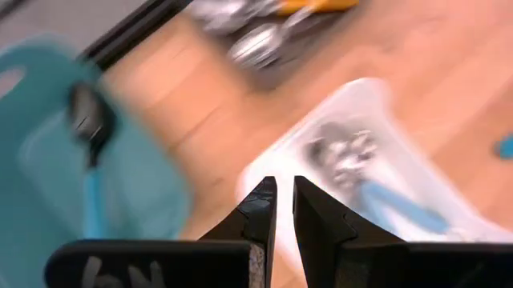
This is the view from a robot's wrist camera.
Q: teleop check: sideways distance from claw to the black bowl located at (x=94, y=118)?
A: Left: 17.5 cm
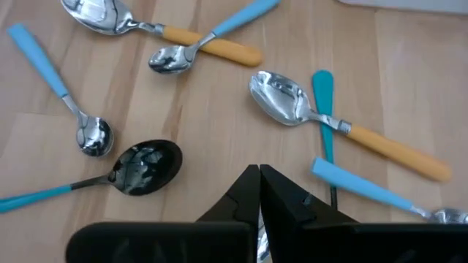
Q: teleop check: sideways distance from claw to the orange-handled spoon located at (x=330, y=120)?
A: Right: 7.3 cm
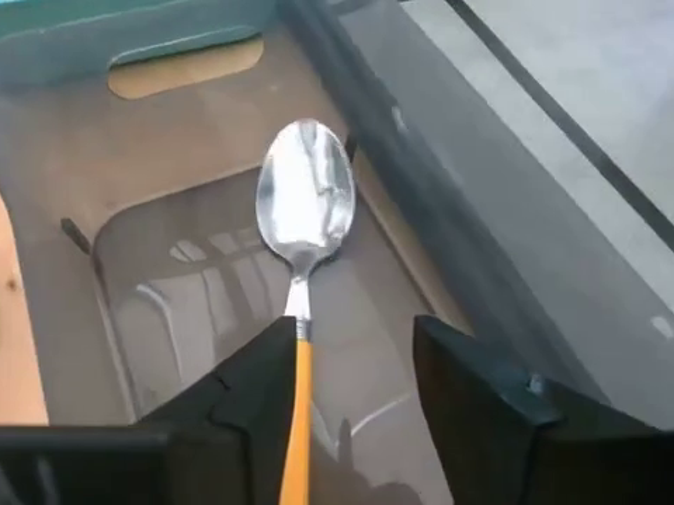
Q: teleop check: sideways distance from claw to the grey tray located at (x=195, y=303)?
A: Left: 5.5 cm
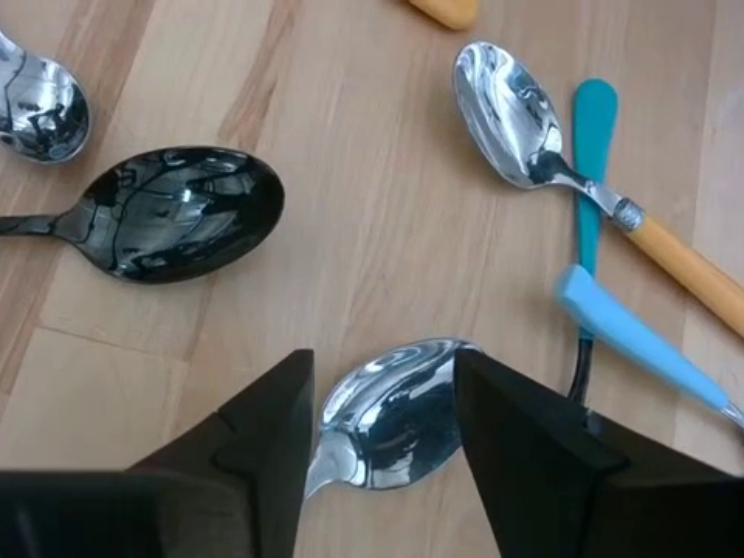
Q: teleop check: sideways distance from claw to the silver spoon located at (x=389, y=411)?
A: Right: 0.6 cm
